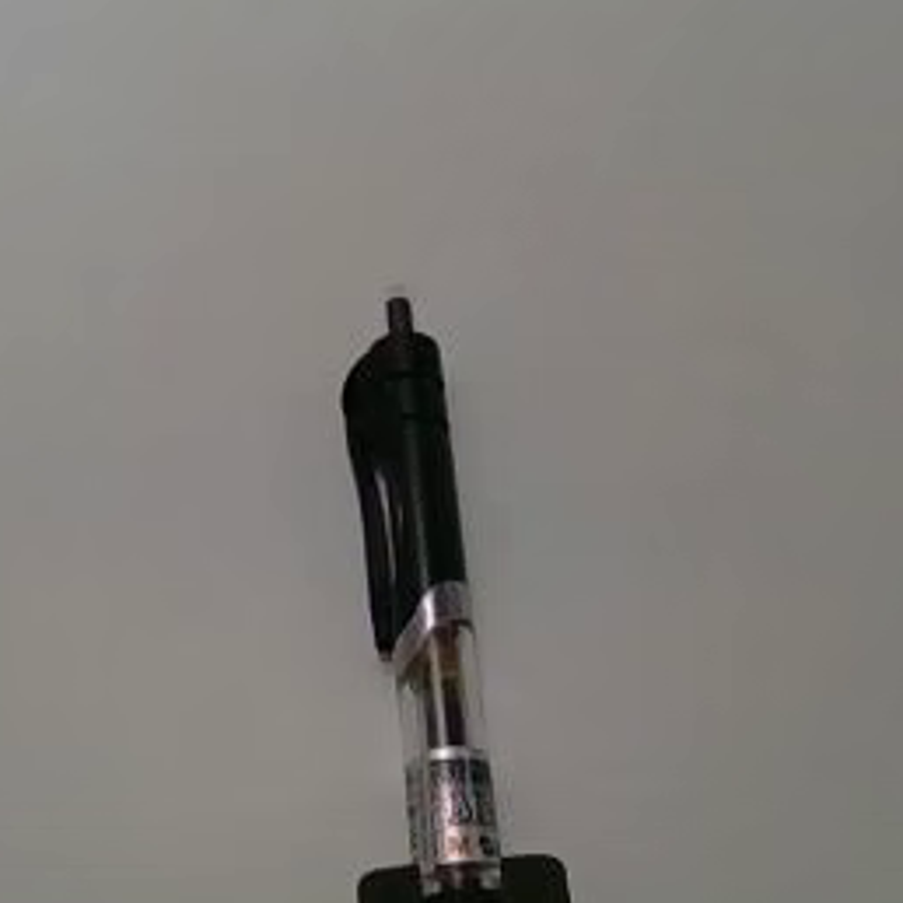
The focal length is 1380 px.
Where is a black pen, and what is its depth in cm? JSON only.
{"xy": [390, 397], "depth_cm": 20.2}
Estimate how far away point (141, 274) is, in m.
0.23
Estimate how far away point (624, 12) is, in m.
0.25
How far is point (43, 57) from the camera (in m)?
0.26
